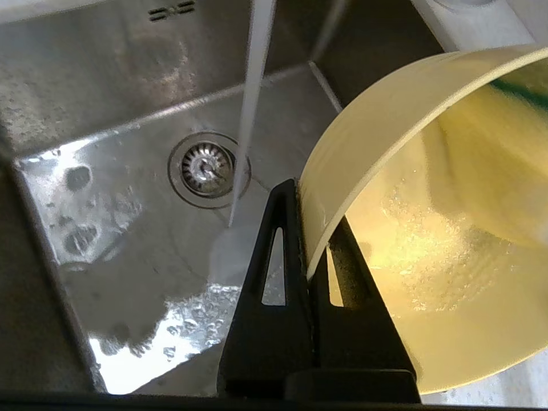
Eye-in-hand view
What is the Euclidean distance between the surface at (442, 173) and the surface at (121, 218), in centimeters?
42.9 centimeters
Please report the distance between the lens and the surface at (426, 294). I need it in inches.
6.9 inches
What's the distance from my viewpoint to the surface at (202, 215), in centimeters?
51.9 centimeters
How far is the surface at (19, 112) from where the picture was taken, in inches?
16.3 inches
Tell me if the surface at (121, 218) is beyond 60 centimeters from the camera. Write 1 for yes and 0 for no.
0
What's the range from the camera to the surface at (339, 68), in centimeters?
56.8 centimeters
